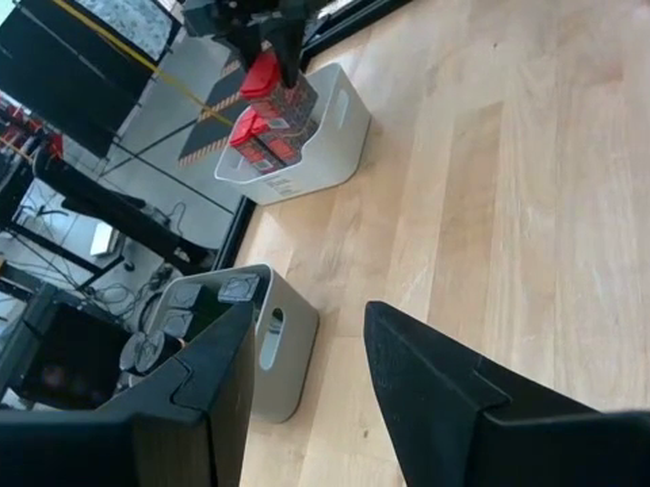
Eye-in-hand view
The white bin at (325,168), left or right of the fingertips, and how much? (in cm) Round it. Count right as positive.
6
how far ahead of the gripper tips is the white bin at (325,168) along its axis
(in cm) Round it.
43
